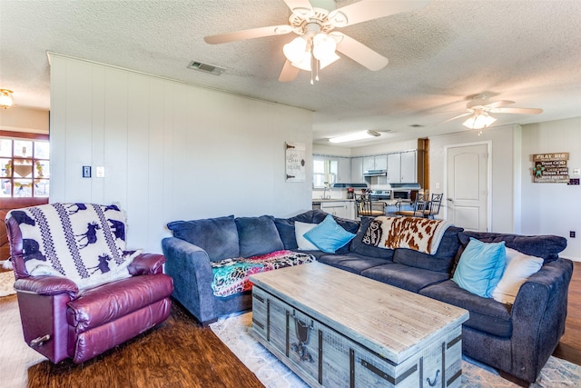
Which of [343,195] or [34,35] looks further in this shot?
[343,195]

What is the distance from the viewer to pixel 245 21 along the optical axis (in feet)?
7.04

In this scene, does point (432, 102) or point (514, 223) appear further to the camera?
point (514, 223)

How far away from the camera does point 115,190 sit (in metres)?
2.96

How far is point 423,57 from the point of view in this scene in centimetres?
270

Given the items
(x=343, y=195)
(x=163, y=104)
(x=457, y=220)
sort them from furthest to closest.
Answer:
1. (x=343, y=195)
2. (x=457, y=220)
3. (x=163, y=104)

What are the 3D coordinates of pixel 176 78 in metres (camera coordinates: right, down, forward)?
(-1.26, -1.28, 3.25)

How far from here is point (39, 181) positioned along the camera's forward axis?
4629 mm

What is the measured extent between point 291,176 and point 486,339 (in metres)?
3.01

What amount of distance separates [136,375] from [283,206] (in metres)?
2.77

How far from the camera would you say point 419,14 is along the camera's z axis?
2031 mm

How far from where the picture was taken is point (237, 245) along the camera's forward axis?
10.7 feet

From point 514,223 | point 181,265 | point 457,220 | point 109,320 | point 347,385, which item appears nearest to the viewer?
point 347,385

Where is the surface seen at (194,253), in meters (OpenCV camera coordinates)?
(-0.83, 0.51, 2.55)

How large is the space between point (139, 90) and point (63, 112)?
722 millimetres

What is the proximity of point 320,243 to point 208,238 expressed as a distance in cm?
129

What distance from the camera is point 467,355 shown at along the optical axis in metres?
2.00

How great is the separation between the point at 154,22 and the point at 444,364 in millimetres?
2857

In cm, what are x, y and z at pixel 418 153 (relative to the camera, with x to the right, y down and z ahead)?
(300, -96, 687)

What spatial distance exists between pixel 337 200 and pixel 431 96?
2.86 meters

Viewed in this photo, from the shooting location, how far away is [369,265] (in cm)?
286

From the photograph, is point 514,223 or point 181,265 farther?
point 514,223

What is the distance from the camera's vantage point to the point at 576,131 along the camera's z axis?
4.87m
